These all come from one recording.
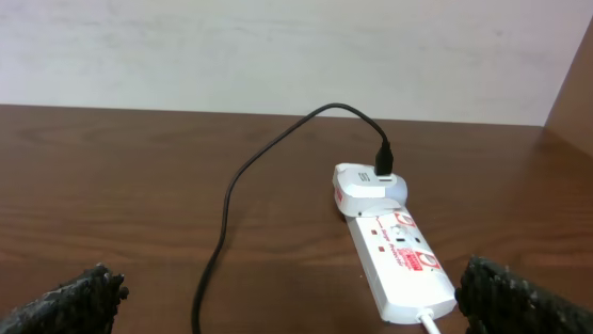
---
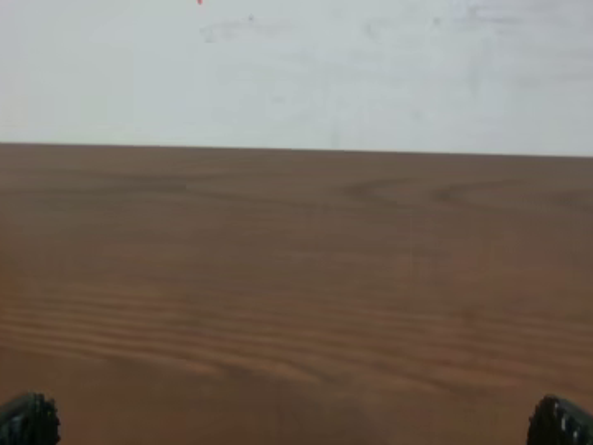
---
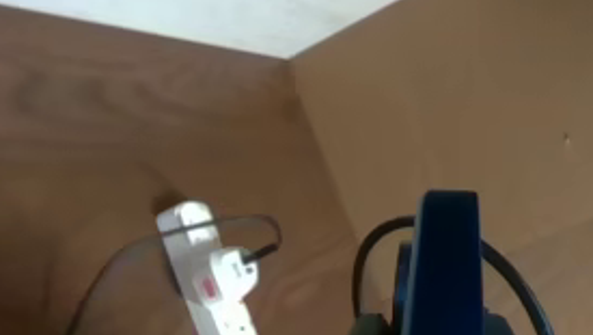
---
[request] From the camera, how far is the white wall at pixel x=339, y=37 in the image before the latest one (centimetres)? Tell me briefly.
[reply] I'd estimate 56.3cm.
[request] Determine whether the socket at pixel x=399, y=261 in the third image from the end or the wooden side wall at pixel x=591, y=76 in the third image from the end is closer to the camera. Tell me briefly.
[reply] The socket, I think.
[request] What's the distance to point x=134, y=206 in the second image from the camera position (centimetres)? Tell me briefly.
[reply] Around 52.3cm.
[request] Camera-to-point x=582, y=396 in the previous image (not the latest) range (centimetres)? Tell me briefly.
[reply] Its depth is about 30.3cm.
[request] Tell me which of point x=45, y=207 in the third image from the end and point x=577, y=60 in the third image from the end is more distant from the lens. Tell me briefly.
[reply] I'd go with point x=577, y=60 in the third image from the end.
